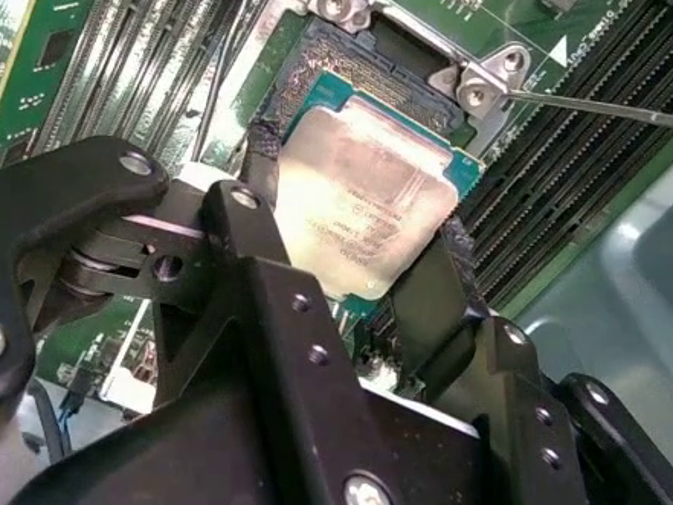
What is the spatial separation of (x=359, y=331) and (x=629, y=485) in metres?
0.12

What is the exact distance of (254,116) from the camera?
17.3 centimetres

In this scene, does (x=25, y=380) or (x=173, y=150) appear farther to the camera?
(x=173, y=150)

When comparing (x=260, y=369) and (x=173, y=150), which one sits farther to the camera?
(x=173, y=150)

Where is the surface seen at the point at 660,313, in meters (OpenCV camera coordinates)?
(0.090, 0.017, 0.173)

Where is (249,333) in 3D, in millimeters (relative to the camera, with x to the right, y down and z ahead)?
(-12, 11, 81)

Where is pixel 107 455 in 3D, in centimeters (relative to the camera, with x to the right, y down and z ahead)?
(-2.3, 2.0, 5.9)

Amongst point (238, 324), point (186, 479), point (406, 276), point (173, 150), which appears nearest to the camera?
point (186, 479)

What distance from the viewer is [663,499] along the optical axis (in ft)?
0.31

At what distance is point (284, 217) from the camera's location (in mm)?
144

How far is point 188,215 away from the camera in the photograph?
107 mm

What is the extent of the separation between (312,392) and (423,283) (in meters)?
0.08

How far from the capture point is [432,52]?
16.8 centimetres

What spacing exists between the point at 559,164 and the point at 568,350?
59 mm

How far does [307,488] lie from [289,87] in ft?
0.42

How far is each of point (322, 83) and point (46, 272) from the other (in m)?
0.08

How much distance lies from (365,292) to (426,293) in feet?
0.06

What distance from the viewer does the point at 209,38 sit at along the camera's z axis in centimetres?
16.1

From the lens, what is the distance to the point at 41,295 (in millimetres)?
88

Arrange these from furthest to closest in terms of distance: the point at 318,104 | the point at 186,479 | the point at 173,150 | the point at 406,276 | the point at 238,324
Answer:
the point at 173,150
the point at 406,276
the point at 318,104
the point at 238,324
the point at 186,479

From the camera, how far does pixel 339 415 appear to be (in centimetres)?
7.1

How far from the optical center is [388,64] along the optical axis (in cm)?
16.6

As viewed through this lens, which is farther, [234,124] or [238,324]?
[234,124]
